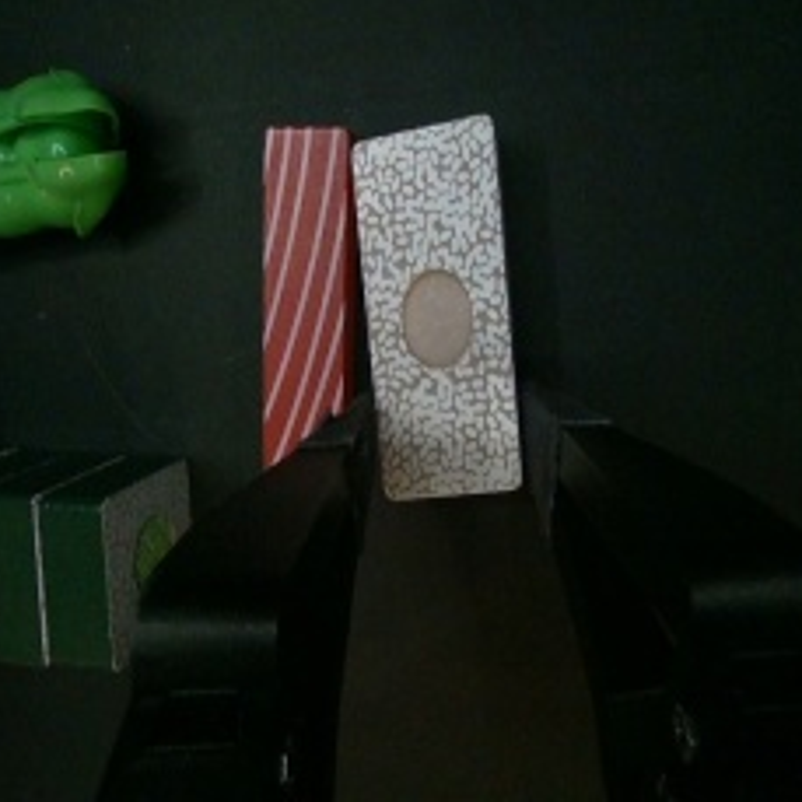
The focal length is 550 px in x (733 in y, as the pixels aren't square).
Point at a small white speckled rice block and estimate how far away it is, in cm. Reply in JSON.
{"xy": [436, 309], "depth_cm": 13.9}
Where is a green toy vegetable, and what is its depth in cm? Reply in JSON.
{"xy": [43, 162], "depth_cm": 14.6}
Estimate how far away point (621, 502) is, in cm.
8.9
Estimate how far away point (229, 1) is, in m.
0.167
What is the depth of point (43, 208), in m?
0.151
